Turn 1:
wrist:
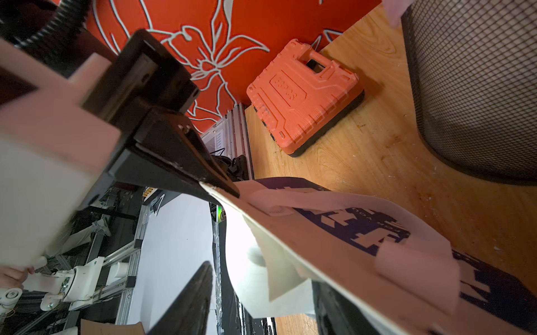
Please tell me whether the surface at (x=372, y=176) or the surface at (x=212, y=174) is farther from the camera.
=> surface at (x=372, y=176)
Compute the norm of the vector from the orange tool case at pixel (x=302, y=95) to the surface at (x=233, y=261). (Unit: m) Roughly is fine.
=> 0.35
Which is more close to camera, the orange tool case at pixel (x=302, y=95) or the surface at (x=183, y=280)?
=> orange tool case at pixel (x=302, y=95)
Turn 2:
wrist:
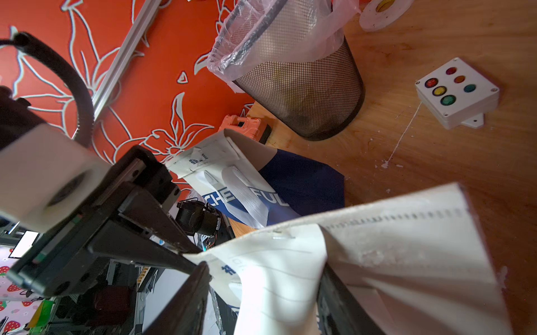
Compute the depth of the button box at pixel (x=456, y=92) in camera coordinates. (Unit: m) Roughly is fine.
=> 0.26
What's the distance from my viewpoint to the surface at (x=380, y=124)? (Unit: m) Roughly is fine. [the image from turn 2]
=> 0.36
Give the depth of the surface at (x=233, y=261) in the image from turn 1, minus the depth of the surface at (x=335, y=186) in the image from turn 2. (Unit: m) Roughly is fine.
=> -0.21
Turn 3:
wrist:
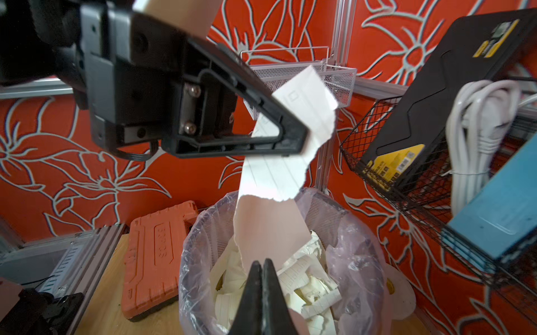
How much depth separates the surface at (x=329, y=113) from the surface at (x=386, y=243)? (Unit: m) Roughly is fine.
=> 0.39
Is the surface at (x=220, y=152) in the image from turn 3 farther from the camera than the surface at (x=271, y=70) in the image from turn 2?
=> no
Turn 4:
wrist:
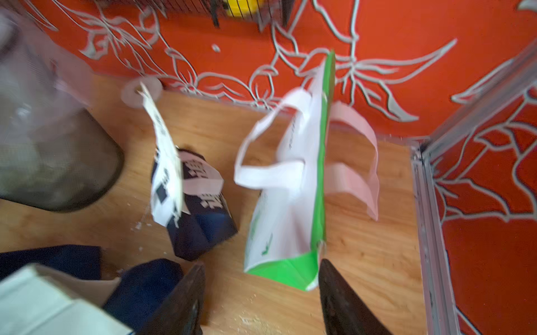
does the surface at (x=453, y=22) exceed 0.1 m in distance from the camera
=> yes
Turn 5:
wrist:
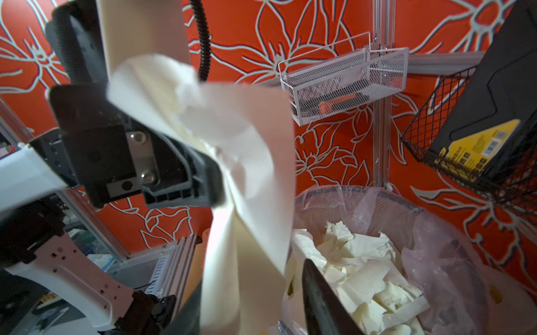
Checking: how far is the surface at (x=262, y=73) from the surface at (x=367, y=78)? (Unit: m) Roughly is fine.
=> 0.26
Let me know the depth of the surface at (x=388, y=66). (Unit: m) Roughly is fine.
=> 0.39
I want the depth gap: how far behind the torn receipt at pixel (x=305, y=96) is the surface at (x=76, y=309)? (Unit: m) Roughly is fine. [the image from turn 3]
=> 0.32
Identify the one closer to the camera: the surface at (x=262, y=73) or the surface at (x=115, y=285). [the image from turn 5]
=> surface at (x=115, y=285)
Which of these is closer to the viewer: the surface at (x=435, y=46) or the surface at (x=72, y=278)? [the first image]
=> surface at (x=435, y=46)
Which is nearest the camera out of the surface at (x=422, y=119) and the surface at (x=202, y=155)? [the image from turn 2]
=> surface at (x=202, y=155)
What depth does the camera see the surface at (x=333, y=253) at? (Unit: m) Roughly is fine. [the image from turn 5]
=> 0.32
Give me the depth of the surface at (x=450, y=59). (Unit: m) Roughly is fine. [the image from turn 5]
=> 0.34
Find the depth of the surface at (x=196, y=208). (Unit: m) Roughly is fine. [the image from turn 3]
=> 0.62
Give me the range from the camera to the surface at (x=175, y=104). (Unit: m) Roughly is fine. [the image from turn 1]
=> 0.14
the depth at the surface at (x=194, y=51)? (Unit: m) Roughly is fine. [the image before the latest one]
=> 0.49
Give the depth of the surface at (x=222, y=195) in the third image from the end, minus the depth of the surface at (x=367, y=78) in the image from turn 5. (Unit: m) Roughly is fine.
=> 0.29
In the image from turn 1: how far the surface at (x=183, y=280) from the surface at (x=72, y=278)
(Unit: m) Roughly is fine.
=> 0.55
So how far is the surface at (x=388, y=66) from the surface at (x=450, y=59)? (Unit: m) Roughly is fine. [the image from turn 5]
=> 0.09
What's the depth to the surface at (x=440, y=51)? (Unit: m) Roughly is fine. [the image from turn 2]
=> 0.34
